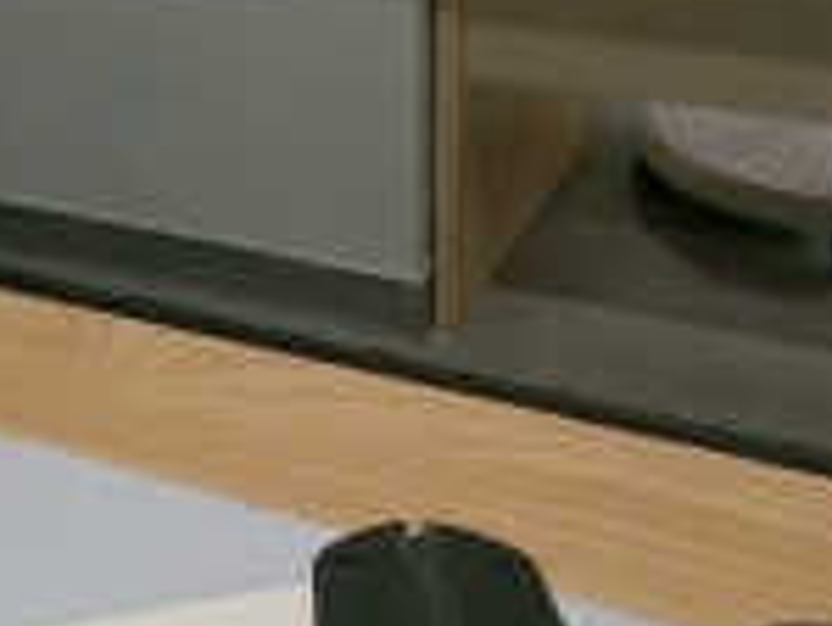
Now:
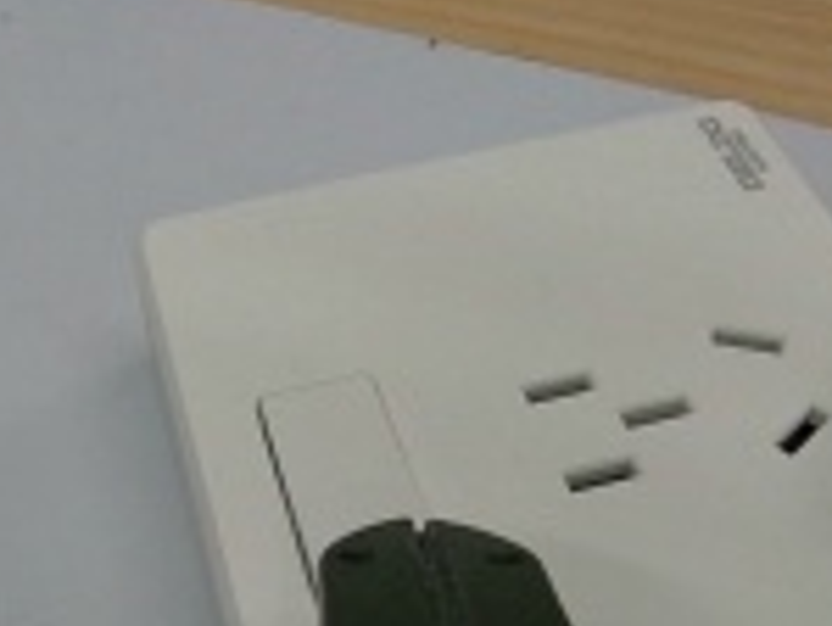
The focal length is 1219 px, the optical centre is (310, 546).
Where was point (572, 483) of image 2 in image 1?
out of view
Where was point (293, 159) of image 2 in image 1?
[142, 584]
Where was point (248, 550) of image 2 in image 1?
out of view
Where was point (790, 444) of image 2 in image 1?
out of view
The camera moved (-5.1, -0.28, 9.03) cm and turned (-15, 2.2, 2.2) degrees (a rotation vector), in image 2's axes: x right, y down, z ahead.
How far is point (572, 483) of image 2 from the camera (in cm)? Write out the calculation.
Match in image 1: out of view, so can't triangulate
Depth by eye ≈ 13.2 cm
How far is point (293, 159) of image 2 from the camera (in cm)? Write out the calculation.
Match in image 1: (142, 584)
Lens distortion: small
Corrected for the turn = (142, 584) rotated by (15, -2.2, -2.2) degrees = (84, 267)
Parallax in x = 84 - 293 = -209 px
Pixels from centre = 84 - 310 = -226 px
Depth = (focal length · move right - pixels from centre · move ahead) / parallax = (1219 · (-5.1) - (-226) · 9.03) / (-209) = (-6216.9 - (-2040.78)) / (-209) = -4176.12 / (-209) = 20.0 cm
